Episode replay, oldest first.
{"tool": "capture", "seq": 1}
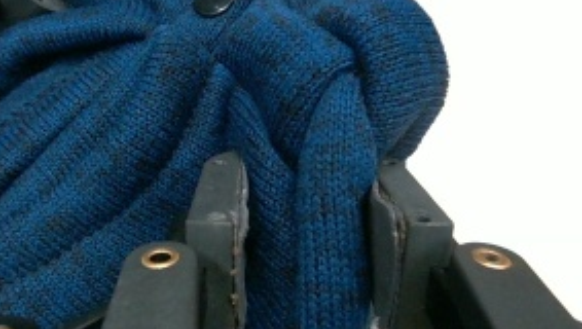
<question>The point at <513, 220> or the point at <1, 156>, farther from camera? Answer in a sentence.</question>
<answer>The point at <513, 220> is further away.</answer>
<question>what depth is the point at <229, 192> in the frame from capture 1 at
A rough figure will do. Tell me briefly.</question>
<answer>8 cm, roughly.</answer>
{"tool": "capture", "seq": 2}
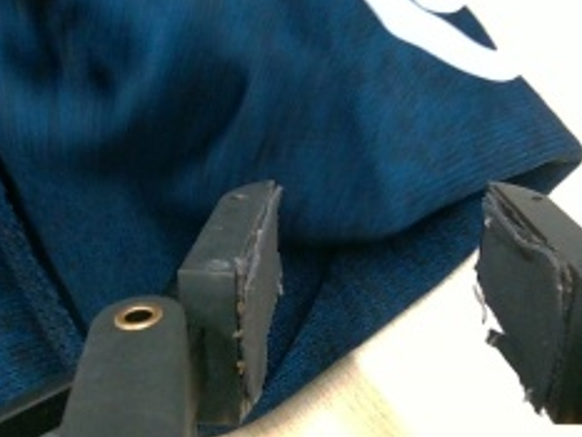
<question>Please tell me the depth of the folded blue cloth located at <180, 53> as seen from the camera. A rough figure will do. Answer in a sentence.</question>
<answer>It's roughly 18 cm from the lens.</answer>
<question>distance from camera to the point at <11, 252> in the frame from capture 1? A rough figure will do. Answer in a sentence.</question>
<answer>I'd estimate 9 cm.</answer>
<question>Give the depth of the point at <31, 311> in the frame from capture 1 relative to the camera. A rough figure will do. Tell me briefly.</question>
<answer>Roughly 9 cm from the viewpoint.</answer>
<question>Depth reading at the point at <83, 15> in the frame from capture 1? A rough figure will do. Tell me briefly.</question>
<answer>11 cm.</answer>
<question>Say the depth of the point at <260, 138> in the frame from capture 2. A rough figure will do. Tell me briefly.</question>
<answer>18 cm or so.</answer>
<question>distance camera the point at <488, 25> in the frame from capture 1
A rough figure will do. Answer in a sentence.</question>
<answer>I'd say 22 cm.</answer>
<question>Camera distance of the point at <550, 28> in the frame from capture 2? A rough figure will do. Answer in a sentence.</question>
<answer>That's 22 cm.</answer>
